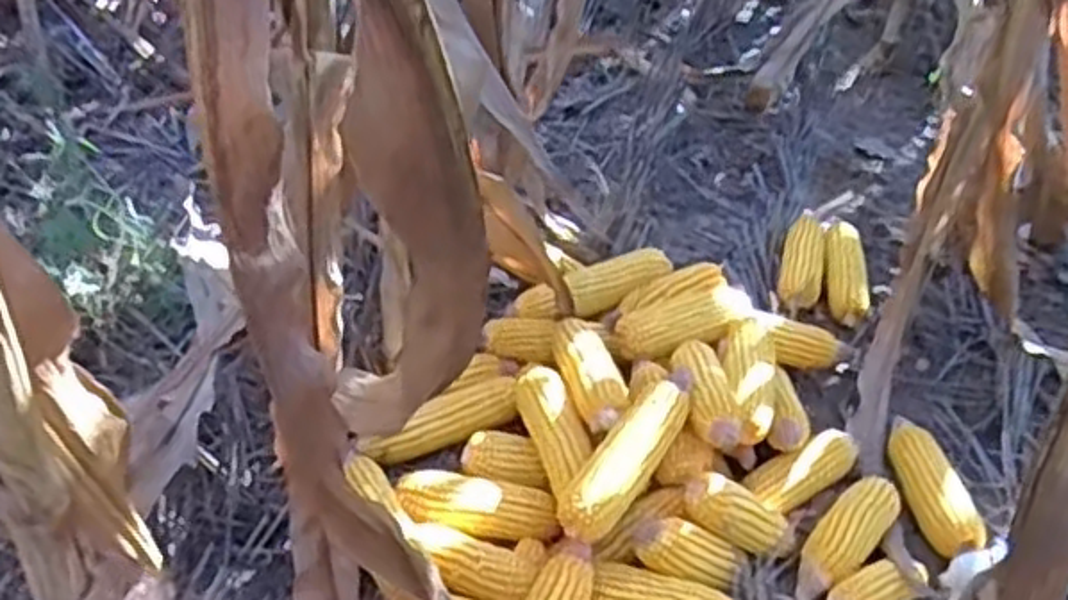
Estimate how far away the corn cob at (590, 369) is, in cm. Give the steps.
Opposite edges: (561, 320), (614, 424)
True size ≈ 12.3 cm
Size in the image = √((614 − 561)² + (424 − 320)²) = 117 px
Focal length ≈ 1010 px
Distance = focal length × true size ÷ size in the image = 1010 × 12.3 ÷ 117 = 106.2 cm
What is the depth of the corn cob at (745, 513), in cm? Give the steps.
Opposite edges: (685, 483), (789, 544)
True size ≈ 11.8 cm
Size in the image = √((789 − 685)² + (544 − 483)²) = 121 px
Distance = focal length × true size ÷ size in the image = 1010 × 11.8 ÷ 121 = 98.5 cm
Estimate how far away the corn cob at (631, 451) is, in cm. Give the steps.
Opposite edges: (683, 381), (569, 538)
True size ≈ 18.9 cm
Size in the image = √((683 − 569)² + (538 − 381)²) = 194 px
Distance = focal length × true size ÷ size in the image = 1010 × 18.9 ÷ 194 = 98.4 cm
